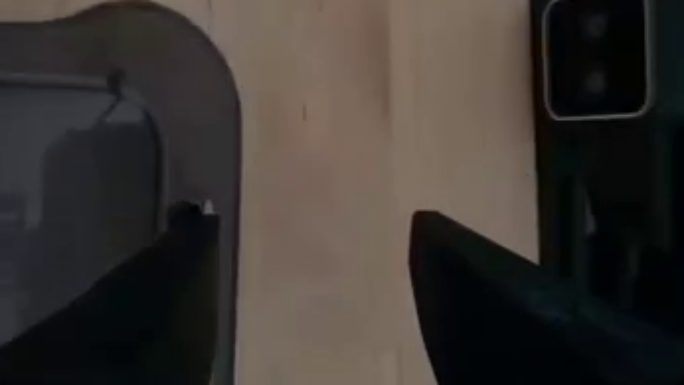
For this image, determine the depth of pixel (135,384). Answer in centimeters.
5.8 cm
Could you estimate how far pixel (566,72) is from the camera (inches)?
8.8 in
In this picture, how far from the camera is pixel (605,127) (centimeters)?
21.8 cm
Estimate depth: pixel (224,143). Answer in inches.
8.1 in
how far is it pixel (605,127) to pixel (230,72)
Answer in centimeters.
12.4 cm
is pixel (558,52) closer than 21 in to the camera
yes
